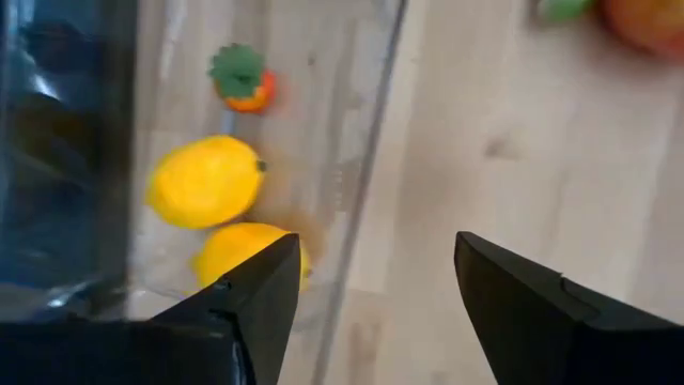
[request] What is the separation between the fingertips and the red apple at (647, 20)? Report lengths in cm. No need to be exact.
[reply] 17 cm, roughly.
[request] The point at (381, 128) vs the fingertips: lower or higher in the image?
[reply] The point at (381, 128) is higher in the image.
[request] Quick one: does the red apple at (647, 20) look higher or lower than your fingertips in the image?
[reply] In the image, the red apple at (647, 20) appears higher than the fingertips.
